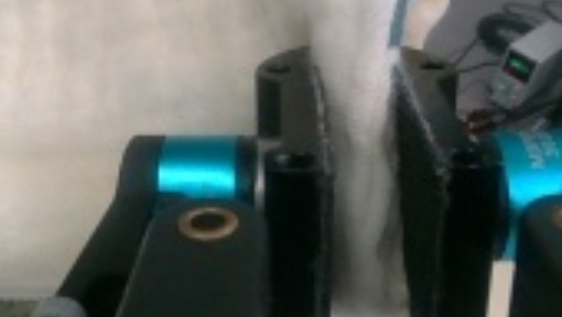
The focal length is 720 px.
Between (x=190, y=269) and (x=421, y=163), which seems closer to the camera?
(x=190, y=269)

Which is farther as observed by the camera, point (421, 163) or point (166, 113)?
point (166, 113)

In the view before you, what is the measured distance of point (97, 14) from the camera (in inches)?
5.68

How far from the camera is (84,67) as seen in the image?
5.67 inches

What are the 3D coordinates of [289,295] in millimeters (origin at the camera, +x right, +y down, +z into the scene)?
(1, 15, 80)

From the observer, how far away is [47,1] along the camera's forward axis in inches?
5.82

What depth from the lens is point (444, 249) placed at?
79mm

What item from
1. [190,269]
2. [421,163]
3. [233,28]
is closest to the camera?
[190,269]

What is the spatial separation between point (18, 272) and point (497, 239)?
4.02 inches

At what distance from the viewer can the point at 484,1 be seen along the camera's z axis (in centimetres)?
210.2

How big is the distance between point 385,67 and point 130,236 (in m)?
0.04

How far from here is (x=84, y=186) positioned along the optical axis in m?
0.14

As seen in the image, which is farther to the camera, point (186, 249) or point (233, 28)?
point (233, 28)

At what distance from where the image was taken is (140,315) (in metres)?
0.06

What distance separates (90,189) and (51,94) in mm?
21

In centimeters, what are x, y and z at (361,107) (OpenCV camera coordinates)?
(1.1, -0.7, 9.6)

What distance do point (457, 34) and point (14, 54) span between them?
6.185ft

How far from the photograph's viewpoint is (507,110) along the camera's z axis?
5.414ft

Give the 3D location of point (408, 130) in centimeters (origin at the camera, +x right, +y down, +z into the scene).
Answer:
(1.6, -0.4, 9.0)

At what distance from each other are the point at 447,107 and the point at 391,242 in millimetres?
20

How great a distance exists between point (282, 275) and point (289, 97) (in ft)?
0.08

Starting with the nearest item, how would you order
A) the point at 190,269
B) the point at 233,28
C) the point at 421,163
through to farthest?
1. the point at 190,269
2. the point at 421,163
3. the point at 233,28

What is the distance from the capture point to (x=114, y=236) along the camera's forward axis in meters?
0.07
